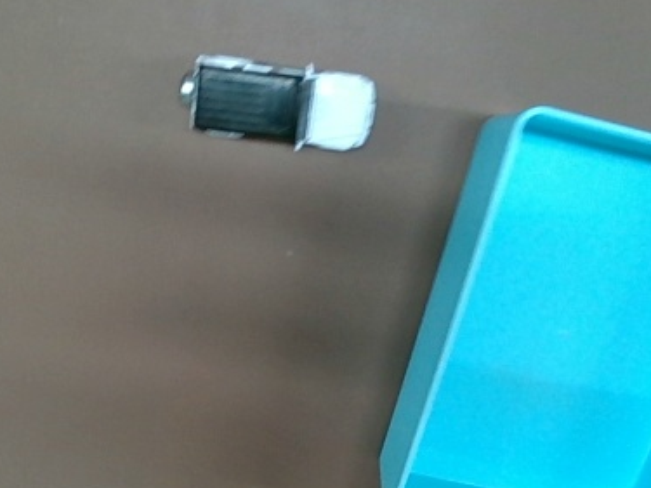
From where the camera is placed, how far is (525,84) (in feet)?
1.642

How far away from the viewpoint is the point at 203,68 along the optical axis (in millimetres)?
453

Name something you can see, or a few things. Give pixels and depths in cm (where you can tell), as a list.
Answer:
- bin (440,377)
- jeep (280,105): 45.5 cm

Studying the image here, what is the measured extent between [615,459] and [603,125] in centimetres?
32.0

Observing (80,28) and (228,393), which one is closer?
(80,28)

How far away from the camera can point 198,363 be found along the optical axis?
53.9 centimetres

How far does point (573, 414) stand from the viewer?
0.565m

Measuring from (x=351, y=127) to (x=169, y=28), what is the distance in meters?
0.148

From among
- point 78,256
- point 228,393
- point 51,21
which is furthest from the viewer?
point 228,393

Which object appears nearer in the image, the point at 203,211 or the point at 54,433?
the point at 203,211

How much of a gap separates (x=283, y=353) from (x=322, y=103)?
20.3 centimetres

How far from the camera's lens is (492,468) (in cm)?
57.4

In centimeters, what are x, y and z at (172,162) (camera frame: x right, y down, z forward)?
(-11.4, -6.1, 49.9)

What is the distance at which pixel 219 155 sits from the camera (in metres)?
0.500

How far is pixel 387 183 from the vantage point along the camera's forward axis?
512 millimetres

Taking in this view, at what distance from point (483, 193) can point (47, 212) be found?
1.049 feet

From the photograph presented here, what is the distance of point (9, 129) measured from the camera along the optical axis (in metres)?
0.487

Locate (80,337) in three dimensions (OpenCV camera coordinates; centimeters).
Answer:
(-19.9, 7.6, 52.8)
